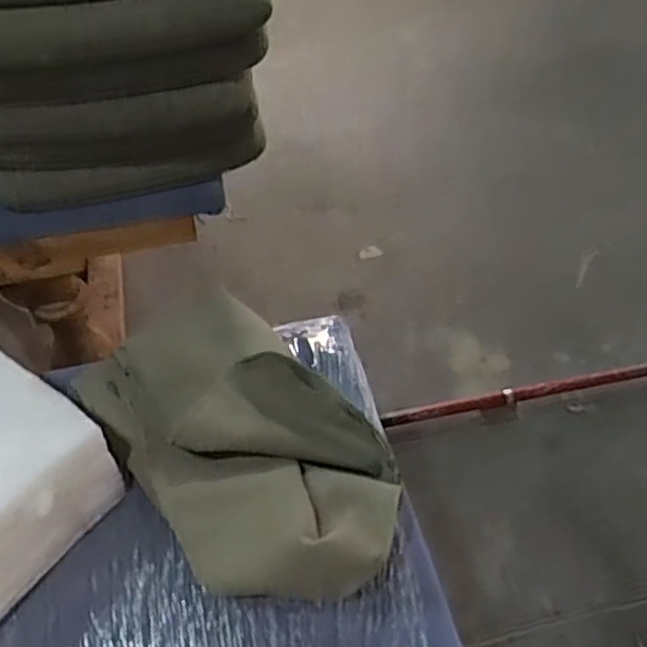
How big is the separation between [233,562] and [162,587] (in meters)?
0.093

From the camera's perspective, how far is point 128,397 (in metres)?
0.950

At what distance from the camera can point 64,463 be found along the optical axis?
31.03 inches

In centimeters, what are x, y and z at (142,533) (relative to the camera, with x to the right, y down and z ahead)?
(-22.2, 25.8, 86.9)

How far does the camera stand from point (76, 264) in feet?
3.922

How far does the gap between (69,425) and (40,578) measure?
0.610 ft

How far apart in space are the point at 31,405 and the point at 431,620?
1.747ft

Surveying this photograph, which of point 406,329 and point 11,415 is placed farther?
point 406,329

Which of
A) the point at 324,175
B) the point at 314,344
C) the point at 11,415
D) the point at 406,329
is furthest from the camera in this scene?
the point at 324,175

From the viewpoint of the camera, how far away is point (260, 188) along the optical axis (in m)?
2.233

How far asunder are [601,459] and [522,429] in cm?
18.3

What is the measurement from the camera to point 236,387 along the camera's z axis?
914mm

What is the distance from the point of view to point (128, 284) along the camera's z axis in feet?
6.295

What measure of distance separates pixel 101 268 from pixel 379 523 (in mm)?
1358

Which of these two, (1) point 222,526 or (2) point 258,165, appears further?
(2) point 258,165

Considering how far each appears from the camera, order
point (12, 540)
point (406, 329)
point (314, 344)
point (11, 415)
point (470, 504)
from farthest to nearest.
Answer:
point (406, 329)
point (470, 504)
point (314, 344)
point (11, 415)
point (12, 540)

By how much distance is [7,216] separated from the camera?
42.97 inches

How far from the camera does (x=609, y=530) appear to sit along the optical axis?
1556 millimetres

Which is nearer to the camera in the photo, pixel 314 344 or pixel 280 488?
pixel 280 488

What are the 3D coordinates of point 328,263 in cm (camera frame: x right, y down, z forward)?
(1.6, -18.5, 216.2)

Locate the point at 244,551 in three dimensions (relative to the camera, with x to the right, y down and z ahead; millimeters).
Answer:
(-90, 259, 806)

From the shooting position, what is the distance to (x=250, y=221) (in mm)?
2258

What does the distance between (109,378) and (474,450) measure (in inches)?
38.87
